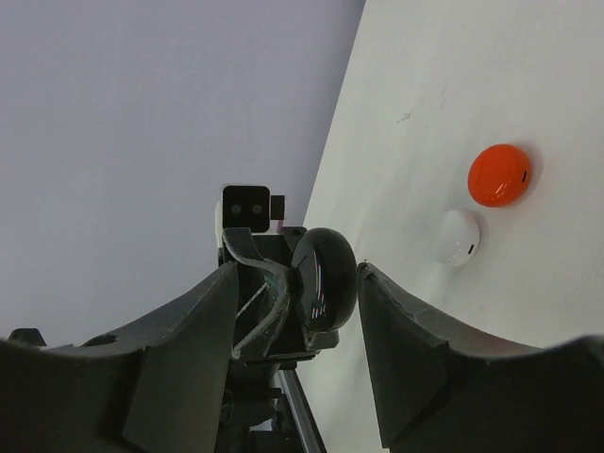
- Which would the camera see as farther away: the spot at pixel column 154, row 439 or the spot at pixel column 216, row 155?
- The spot at pixel column 216, row 155.
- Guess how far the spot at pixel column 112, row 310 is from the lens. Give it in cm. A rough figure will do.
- 75 cm.
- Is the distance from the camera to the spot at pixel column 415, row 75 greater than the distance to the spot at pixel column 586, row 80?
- Yes.
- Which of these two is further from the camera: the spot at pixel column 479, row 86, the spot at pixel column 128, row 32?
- The spot at pixel column 128, row 32.
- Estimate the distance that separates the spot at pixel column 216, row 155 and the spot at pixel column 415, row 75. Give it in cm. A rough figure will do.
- 41 cm.
